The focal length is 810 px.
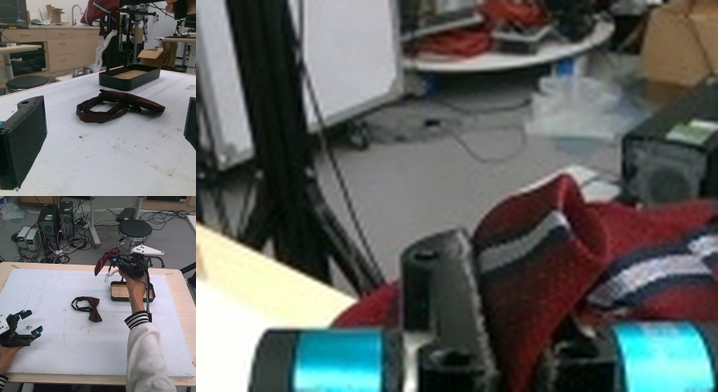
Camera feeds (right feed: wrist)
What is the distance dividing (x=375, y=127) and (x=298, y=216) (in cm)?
122.2

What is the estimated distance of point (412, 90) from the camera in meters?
2.864

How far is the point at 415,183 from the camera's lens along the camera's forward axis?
227.9cm

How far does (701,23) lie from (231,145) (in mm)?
1433

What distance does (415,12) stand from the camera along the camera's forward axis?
2.992 metres

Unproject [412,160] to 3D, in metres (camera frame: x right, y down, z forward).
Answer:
(-0.136, -0.101, 2.405)

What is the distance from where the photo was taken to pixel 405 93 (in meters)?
2.878

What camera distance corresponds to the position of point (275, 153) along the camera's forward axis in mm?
1443

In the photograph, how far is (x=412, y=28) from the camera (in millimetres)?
2916

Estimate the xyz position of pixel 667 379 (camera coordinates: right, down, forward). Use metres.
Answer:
(0.021, 0.019, 0.083)

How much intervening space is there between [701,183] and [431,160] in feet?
3.444

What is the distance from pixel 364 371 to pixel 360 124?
8.746ft

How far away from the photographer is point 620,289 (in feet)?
0.338

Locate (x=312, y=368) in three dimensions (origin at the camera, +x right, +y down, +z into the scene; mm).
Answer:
(-15, 18, 83)

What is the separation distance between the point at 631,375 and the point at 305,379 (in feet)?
0.111

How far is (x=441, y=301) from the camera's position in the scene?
9.3cm

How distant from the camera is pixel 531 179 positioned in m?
2.253
